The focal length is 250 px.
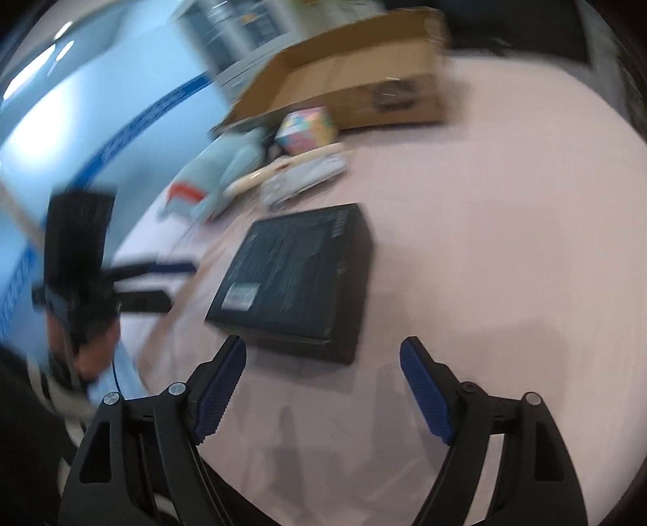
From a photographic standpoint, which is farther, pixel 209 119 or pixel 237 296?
pixel 209 119

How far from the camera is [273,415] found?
0.135 metres

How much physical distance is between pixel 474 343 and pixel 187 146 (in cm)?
182.5

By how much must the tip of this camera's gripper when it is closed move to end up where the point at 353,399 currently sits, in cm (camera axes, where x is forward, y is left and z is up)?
(-0.5, -1.7, -3.8)

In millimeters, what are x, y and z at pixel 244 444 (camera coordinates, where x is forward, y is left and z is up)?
(127, 50, -117)

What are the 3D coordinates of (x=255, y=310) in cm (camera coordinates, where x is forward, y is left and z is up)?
(13.9, 3.7, -2.6)

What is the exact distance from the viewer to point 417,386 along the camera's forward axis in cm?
8.5

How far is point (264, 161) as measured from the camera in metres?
0.335

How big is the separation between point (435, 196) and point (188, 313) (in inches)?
10.33

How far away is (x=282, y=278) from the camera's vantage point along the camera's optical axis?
0.475 feet

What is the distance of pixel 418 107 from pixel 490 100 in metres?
0.170

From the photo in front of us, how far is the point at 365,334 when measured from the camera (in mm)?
146

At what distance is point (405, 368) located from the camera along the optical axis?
0.325 feet

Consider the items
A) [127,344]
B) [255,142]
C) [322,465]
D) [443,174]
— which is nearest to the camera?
[322,465]

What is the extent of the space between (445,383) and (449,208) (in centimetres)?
14.9

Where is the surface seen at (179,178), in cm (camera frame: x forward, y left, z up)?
(28.5, 19.1, 11.8)

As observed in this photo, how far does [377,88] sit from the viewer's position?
23.8cm

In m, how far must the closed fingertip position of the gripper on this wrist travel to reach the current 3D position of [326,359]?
0.019

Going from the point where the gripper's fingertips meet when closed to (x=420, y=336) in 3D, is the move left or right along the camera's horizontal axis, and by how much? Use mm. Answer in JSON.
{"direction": "right", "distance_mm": 56}

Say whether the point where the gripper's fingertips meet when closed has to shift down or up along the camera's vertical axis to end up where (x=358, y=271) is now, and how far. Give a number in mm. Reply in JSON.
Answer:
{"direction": "up", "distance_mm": 33}

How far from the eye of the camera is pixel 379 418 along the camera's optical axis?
0.365ft

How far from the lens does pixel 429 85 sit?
0.687 feet

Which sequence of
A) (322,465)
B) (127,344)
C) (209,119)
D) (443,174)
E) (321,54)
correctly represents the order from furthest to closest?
(209,119) > (321,54) > (127,344) > (443,174) > (322,465)

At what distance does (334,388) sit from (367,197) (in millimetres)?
167

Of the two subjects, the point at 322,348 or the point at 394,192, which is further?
the point at 394,192

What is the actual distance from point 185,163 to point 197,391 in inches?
69.55
